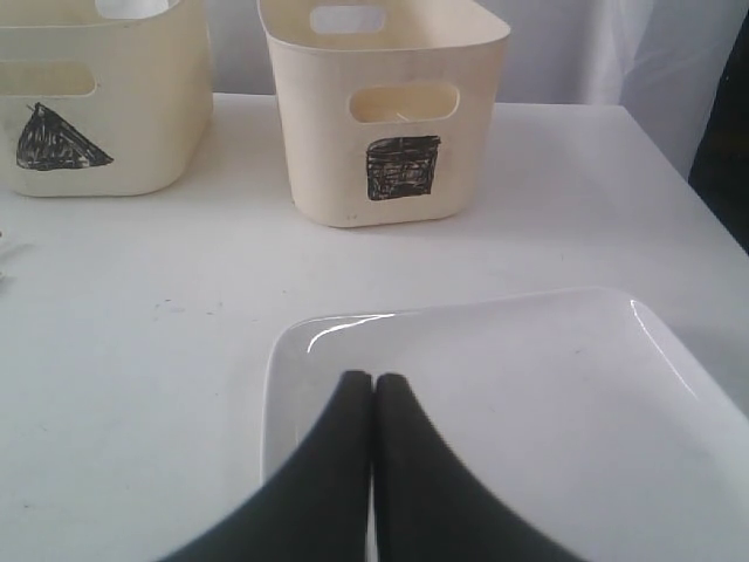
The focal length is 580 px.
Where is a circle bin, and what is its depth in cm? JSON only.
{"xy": [386, 105], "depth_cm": 58.0}
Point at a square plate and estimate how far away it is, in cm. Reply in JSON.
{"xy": [568, 397], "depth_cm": 33.4}
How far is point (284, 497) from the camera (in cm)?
7.2
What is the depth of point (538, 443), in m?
0.309
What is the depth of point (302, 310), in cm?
39.9
